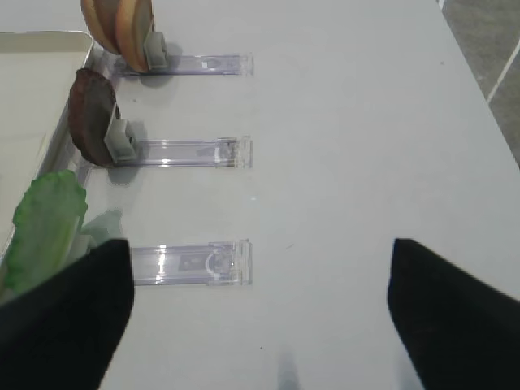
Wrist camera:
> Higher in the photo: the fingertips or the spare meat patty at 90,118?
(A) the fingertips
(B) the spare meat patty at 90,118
B
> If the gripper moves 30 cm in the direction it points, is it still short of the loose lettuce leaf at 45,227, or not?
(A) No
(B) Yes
A
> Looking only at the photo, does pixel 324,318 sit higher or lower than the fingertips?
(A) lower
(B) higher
A
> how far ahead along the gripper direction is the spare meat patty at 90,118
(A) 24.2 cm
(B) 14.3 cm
A
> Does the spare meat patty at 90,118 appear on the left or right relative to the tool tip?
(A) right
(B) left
B
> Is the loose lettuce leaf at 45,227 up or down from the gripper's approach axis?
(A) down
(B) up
A
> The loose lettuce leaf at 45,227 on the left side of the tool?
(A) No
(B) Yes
B
